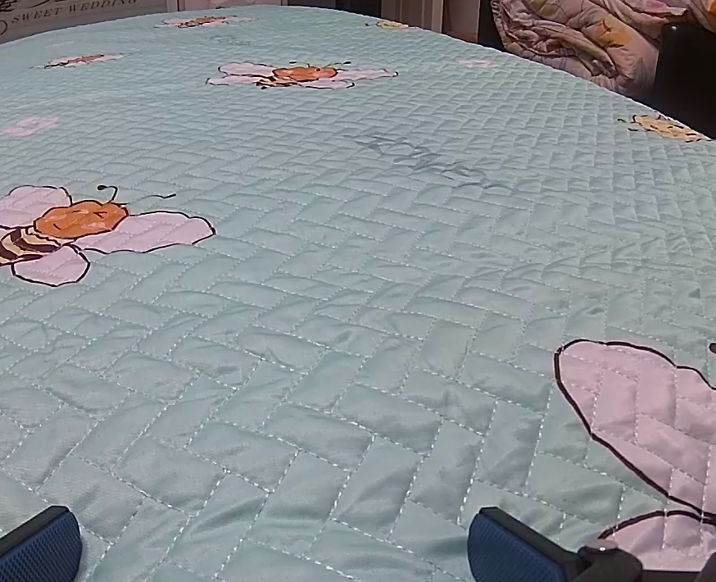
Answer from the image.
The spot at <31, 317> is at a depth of 21.3 centimeters.
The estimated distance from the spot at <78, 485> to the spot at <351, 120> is 37.1 centimeters.
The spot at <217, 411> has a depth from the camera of 17.5 centimeters.
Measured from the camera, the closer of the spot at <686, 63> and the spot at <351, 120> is the spot at <351, 120>.
